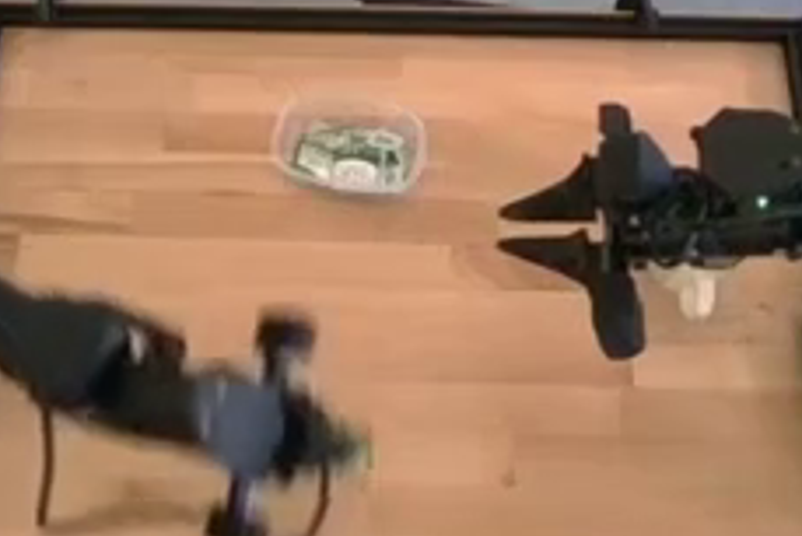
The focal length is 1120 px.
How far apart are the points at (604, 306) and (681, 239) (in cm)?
7.8
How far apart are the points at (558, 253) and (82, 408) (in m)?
0.340
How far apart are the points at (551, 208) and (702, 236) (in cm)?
11.6
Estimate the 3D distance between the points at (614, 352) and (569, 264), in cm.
7.4
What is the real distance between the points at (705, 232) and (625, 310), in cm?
8.0
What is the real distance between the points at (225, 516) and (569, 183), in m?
0.348
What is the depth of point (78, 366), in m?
0.716
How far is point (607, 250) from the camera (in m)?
0.792
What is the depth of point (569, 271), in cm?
81.1
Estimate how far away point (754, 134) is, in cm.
69.0
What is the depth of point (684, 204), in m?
0.763
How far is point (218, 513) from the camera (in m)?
0.820
